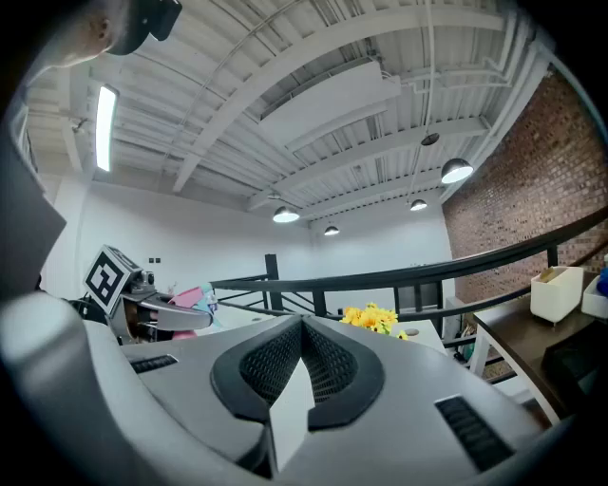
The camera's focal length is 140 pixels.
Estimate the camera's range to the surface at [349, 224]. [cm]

about 562.0 cm

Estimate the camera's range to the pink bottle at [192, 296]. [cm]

about 18.6 cm

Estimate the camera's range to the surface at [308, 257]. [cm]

about 565.3 cm

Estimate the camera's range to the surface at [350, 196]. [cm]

about 436.7 cm

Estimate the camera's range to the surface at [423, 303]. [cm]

about 460.1 cm

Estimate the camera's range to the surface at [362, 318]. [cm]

about 37.5 cm

